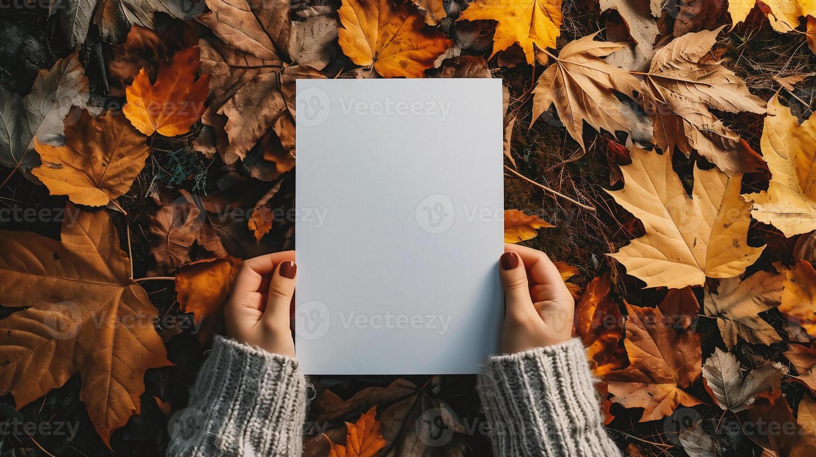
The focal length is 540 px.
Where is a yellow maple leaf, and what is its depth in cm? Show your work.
Pixel: (684, 225)
Endpoints: (622, 172), (741, 272)
Size in the image = √((741 − 622)² + (272 − 172)²) = 155 px
Physical size ≈ 12.1 cm
Depth = focal length × physical size / size in the image = 540 × 12.1 / 155 = 42.2 cm
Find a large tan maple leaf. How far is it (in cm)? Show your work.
Pixel: (693, 100)
Endpoints: (666, 45), (735, 172)
Size in the image = √((735 − 666)² + (172 − 45)²) = 145 px
Physical size ≈ 11.8 cm
Depth = focal length × physical size / size in the image = 540 × 11.8 / 145 = 43.9 cm
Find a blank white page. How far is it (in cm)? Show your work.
Pixel: (397, 225)
Endpoints: (395, 372), (402, 81)
Size in the image = √((402 − 395)² + (372 − 81)²) = 291 px
Physical size ≈ 22.0 cm
Depth = focal length × physical size / size in the image = 540 × 22.0 / 291 = 40.8 cm
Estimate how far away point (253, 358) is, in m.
0.376
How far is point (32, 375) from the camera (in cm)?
39.9
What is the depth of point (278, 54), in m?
0.421
